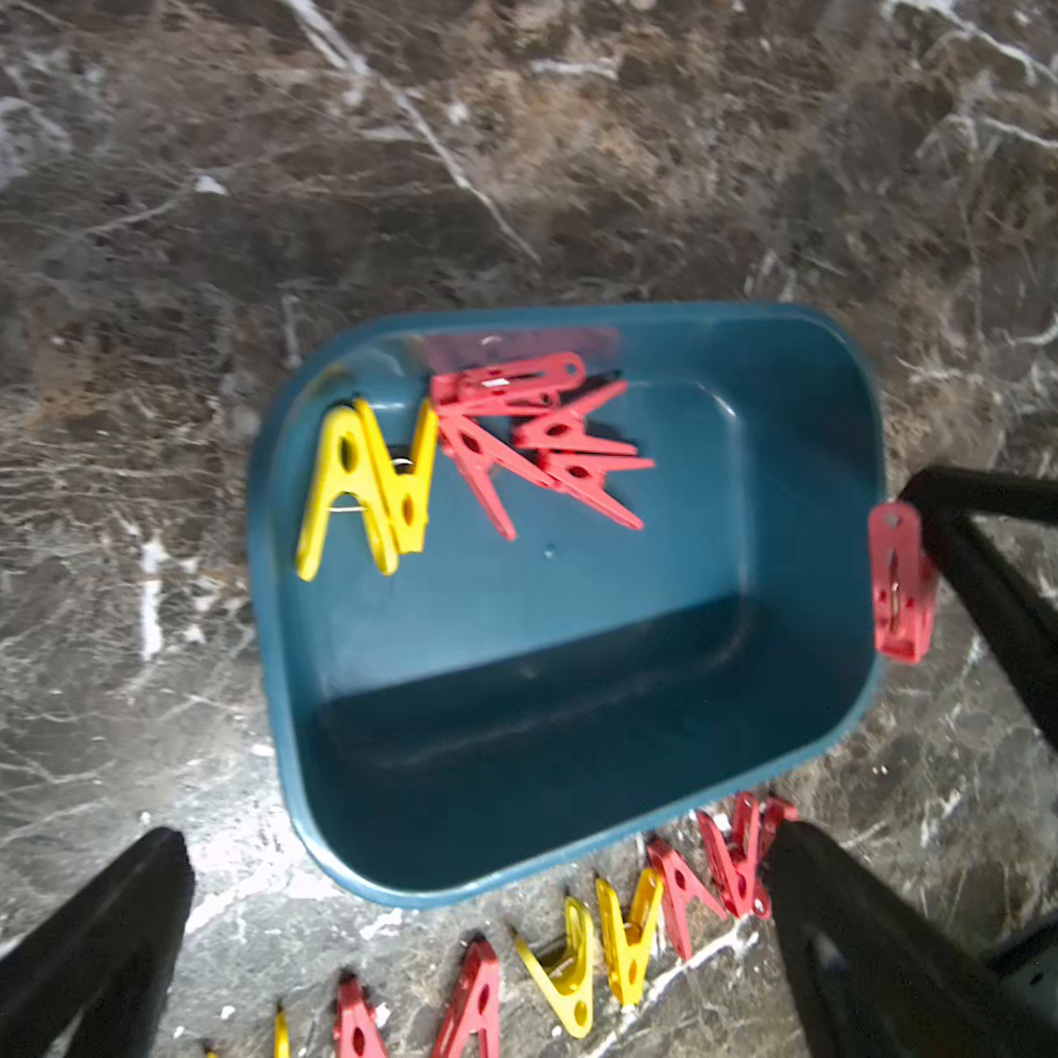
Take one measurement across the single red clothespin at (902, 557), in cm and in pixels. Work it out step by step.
Physical size ≈ 5.5 cm
Edge pixels: (899, 499), (909, 663)
Apparent size = sqrt((909 - 899)^2 + (663 - 499)^2) = 164 px
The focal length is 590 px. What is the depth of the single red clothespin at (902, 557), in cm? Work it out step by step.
Distance from the camera = focal length * physical size / apparent size = 590 * 5.5 / 164 = 19.8 cm
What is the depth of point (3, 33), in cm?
18.2
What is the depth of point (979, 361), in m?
0.368
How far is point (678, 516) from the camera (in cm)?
28.3
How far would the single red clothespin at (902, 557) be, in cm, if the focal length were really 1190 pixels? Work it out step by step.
Distance from the camera = focal length * physical size / apparent size = 1190 * 5.5 / 164 = 39.9 cm
